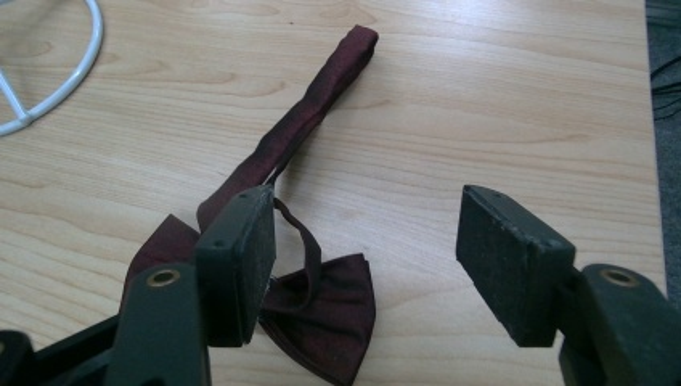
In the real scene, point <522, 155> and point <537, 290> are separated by 5.6in, point to point.
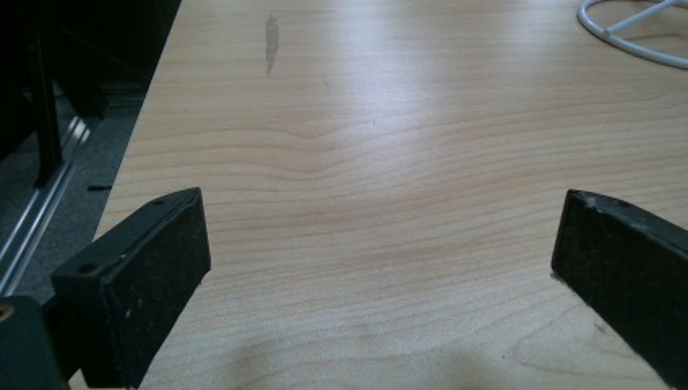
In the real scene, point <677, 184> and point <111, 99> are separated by 66.4in, point to point.
